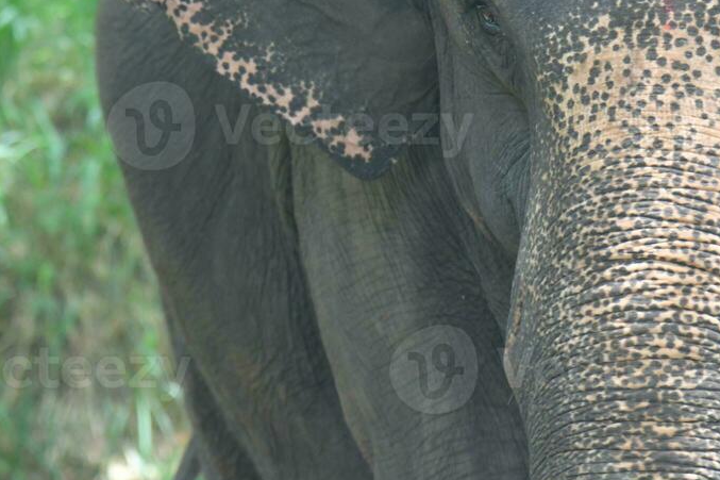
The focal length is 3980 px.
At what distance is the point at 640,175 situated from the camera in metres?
4.12

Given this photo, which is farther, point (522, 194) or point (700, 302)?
point (522, 194)

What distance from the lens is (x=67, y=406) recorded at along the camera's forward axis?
49.6ft

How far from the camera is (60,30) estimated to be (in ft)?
57.8

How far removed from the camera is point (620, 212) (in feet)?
13.5

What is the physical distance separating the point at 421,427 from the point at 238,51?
0.62 m

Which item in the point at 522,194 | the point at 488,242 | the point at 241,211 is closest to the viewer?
the point at 522,194

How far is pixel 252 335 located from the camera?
25.3 ft

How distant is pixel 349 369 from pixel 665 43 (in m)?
2.11

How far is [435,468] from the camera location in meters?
5.89

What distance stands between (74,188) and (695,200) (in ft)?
39.2

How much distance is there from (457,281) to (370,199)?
0.78 feet

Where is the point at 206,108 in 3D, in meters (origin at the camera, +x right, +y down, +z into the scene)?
(-0.30, -0.25, 7.70)

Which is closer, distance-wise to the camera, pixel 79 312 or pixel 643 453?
pixel 643 453

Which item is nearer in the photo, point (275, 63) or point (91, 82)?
point (275, 63)

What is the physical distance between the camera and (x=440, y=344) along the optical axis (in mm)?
5875

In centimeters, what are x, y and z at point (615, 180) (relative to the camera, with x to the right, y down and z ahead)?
(27, -6, 414)

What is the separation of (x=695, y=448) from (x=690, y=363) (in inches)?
3.6

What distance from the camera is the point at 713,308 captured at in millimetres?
4031

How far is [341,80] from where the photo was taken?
576 cm

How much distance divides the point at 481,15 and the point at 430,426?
4.03 ft

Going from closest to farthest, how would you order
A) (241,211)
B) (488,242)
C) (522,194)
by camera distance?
(522,194), (488,242), (241,211)

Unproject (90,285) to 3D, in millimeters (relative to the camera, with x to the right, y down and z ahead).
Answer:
(-1052, 179, 15642)
